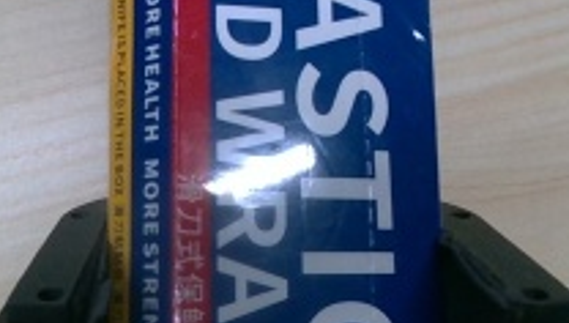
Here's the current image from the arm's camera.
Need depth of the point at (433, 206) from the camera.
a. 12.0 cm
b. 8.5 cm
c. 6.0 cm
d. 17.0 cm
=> b. 8.5 cm
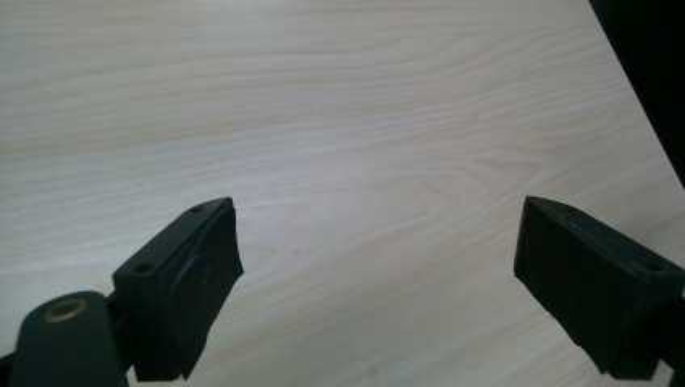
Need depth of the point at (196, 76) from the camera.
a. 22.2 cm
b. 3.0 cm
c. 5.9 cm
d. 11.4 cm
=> a. 22.2 cm
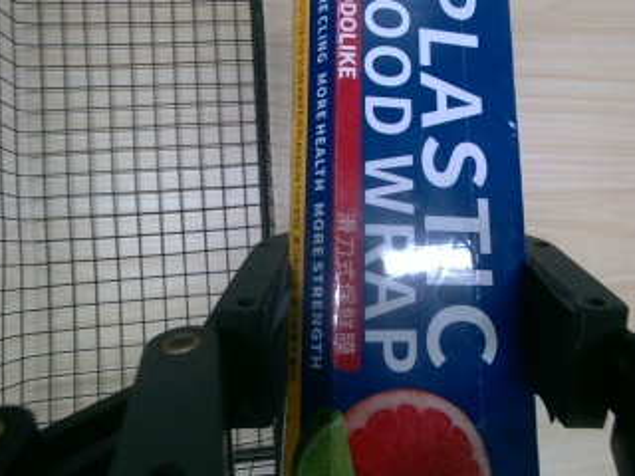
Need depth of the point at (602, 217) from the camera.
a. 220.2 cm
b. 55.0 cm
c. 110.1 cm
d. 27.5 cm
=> d. 27.5 cm
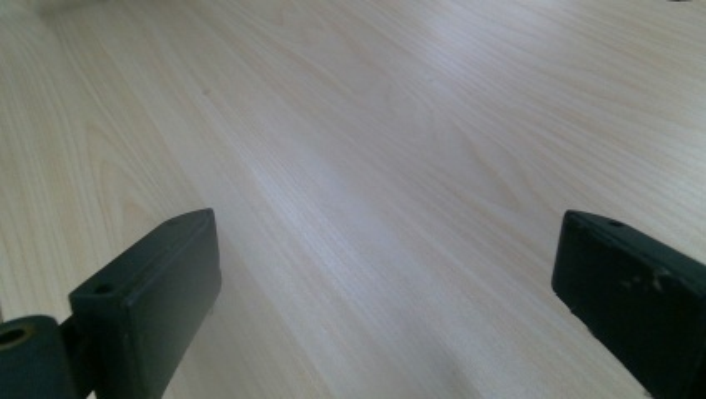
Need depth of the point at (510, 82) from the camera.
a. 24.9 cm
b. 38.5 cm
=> a. 24.9 cm
